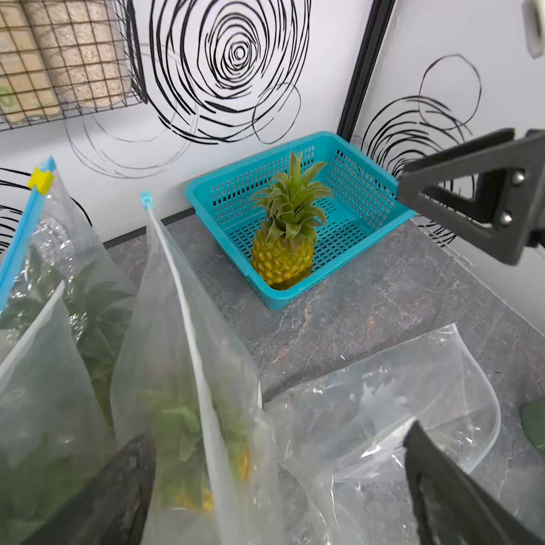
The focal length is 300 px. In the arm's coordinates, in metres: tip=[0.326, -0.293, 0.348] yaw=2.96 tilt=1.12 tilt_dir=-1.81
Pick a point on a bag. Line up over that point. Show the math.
Bag: pixel (344, 417)
Spot straight below the gripper: (240, 503)
Error right in the image: about 0.142 m
Error up in the image: about 0.095 m
Image right, in the arm's axes = (cos(yaw), sin(yaw)) = (cos(2.96), sin(2.96)) = (-0.984, 0.181)
Image up, in the arm's axes = (-sin(yaw), cos(yaw)) = (-0.181, -0.984)
Move = error right * image right + error up * image up = 0.142 * (-0.984, 0.181) + 0.095 * (-0.181, -0.984) = (-0.157, -0.068) m
New position = tip + move = (0.326, -0.293) + (-0.157, -0.068) = (0.169, -0.361) m
Distance to move = sqrt((-0.157)^2 + (-0.068)^2) = 0.171 m
Lined up before moving (within 0.02 m)? 0.171 >= 0.02, so no
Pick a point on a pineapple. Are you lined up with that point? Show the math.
Pineapple: pixel (284, 241)
Spot straight below the gripper: (240, 503)
Error right in the image: about 0.037 m
Error up in the image: about 0.273 m
Image right, in the arm's axes = (cos(yaw), sin(yaw)) = (cos(2.96), sin(2.96)) = (-0.984, 0.181)
Image up, in the arm's axes = (-sin(yaw), cos(yaw)) = (-0.181, -0.984)
Move = error right * image right + error up * image up = 0.037 * (-0.984, 0.181) + 0.273 * (-0.181, -0.984) = (-0.086, -0.262) m
New position = tip + move = (0.326, -0.293) + (-0.086, -0.262) = (0.240, -0.555) m
Distance to move = sqrt((-0.086)^2 + (-0.262)^2) = 0.276 m
Lined up (within 0.02 m)? 0.276 >= 0.02, so no
